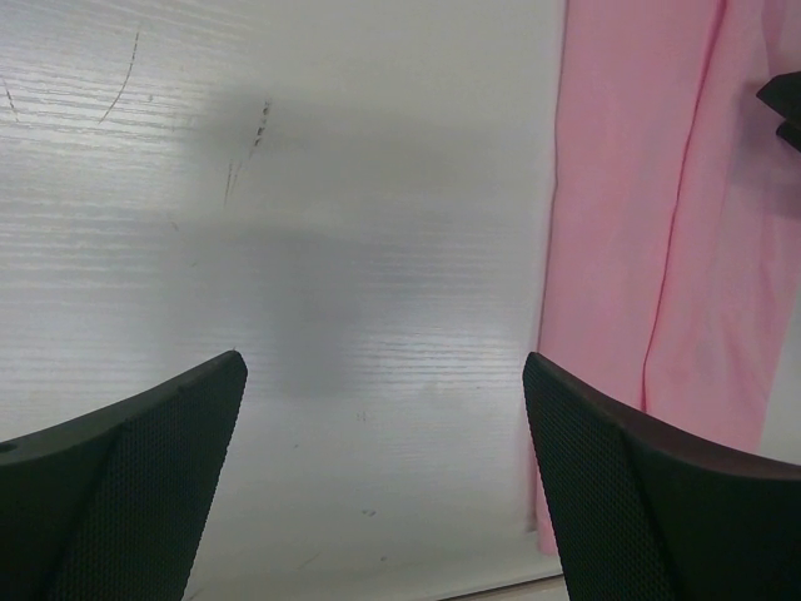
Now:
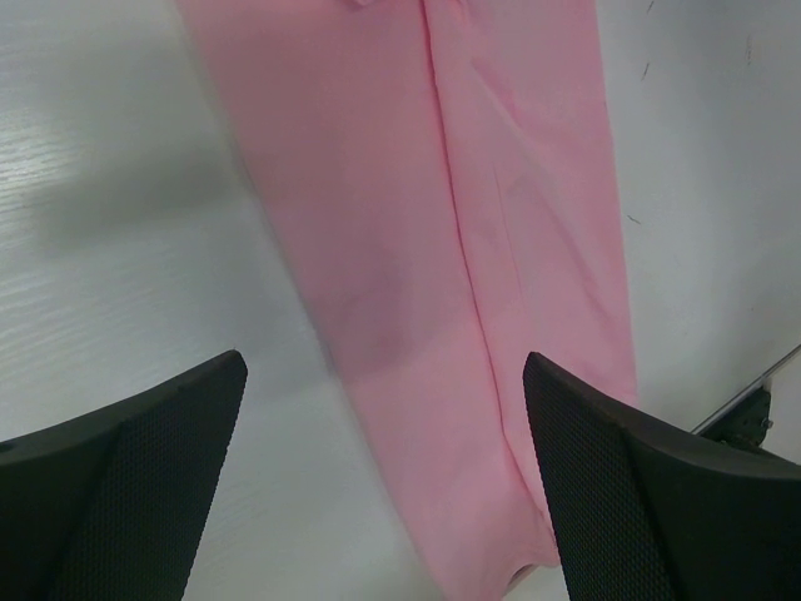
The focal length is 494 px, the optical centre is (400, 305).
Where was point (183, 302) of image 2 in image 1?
[505, 142]
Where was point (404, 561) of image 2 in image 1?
[523, 482]
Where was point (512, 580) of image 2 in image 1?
hidden
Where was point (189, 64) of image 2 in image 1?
out of view
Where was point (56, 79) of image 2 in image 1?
out of view
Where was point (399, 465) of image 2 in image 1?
hidden
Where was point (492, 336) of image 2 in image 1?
[677, 311]
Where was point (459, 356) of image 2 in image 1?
[647, 314]
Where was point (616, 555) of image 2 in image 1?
on the gripper
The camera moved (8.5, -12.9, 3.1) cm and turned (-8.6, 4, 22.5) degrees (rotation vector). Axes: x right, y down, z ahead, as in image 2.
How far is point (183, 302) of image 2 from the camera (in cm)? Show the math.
Match in image 1: (505, 142)
Lens distortion: small
Corrected for the turn = (505, 142) rotated by (8.6, -4, -22.5) degrees = (387, 35)
Shift in y = 35 - 302 = -267 px
Pixels from centre = 35 - 305 = -270 px
Depth = (focal length · move down - pixels from centre · move ahead) / shift = (494 · (-12.9) - (-270) · 3.1) / (-267) = (-6372.6 - (-837)) / (-267) = -5535.6 / (-267) = 20.7 cm
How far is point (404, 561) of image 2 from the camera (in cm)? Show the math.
Match in image 1: (523, 482)
Lens distortion: small
Corrected for the turn = (523, 482) rotated by (8.6, -4, -22.5) degrees = (525, 351)
Shift in y = 351 - 561 = -210 px
Pixels from centre = 351 - 305 = 46 px
Depth = (focal length · move down - pixels from centre · move ahead) / shift = (494 · (-12.9) - 46 · 3.1) / (-210) = (-6372.6 - 142.6) / (-210) = -6515.2 / (-210) = 31.0 cm
